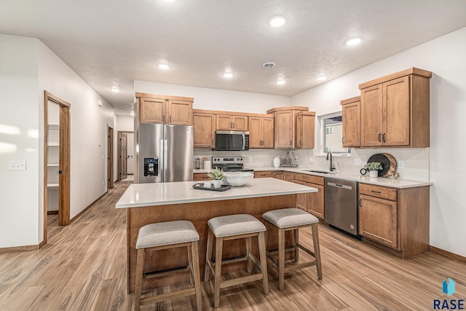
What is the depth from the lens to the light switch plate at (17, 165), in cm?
277.9
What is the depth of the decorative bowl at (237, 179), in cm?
238.5
